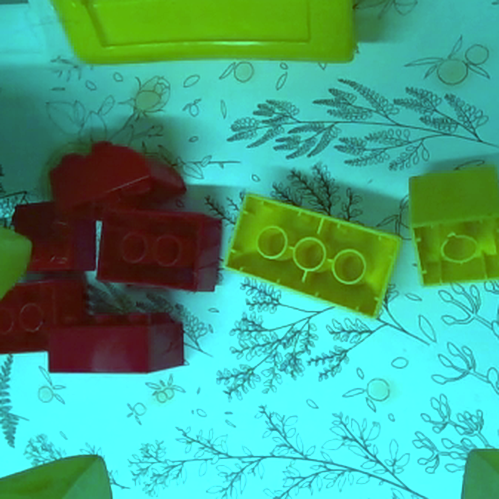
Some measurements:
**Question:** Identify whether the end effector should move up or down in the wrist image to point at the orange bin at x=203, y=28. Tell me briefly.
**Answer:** Up from the camera's view.

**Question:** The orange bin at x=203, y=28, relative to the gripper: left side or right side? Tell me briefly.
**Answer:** Left for the orange bin at x=203, y=28.

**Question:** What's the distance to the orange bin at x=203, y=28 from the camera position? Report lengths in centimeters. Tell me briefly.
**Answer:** Somewhere near 22.4 cm.

